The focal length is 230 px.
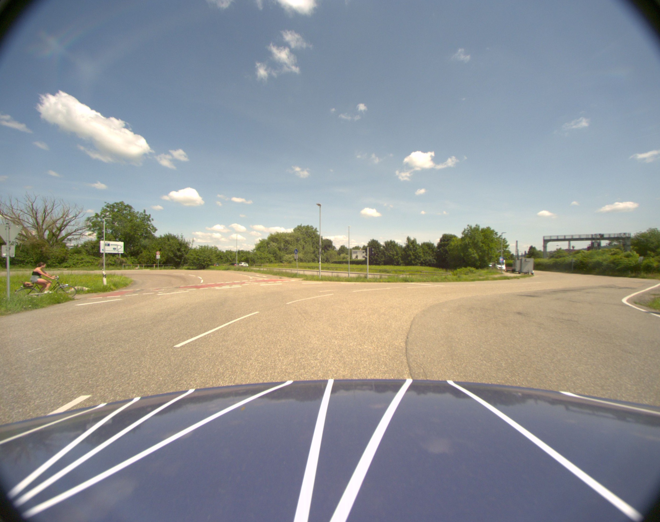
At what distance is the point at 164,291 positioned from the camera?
1450 cm

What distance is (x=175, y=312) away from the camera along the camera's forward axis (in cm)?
810

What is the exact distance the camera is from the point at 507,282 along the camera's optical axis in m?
21.3

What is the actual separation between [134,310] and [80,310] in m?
2.34

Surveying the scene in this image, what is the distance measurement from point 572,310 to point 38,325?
17.0 metres

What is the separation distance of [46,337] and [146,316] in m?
2.12

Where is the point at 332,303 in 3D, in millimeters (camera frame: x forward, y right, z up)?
(8878, 56, -1527)

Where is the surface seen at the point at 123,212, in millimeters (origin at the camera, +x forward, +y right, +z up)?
(54932, -49278, 11988)

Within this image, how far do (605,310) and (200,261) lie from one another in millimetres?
44783

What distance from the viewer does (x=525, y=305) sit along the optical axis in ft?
28.6

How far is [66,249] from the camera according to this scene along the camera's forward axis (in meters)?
47.5

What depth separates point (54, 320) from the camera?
24.4 feet

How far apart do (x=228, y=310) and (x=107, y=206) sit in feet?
220

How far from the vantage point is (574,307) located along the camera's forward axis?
8674mm

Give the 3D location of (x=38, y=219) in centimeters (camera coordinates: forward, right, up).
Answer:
(4610, -5821, 877)

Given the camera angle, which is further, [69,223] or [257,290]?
[69,223]

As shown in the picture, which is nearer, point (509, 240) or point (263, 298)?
point (263, 298)

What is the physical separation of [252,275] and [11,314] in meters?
18.1

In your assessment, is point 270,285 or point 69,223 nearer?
point 270,285

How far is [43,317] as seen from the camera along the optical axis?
310 inches

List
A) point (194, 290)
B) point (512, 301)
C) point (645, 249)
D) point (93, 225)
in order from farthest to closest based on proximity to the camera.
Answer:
point (645, 249) → point (93, 225) → point (194, 290) → point (512, 301)

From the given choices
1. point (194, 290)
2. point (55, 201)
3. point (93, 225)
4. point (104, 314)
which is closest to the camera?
point (104, 314)

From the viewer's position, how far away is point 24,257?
4515cm
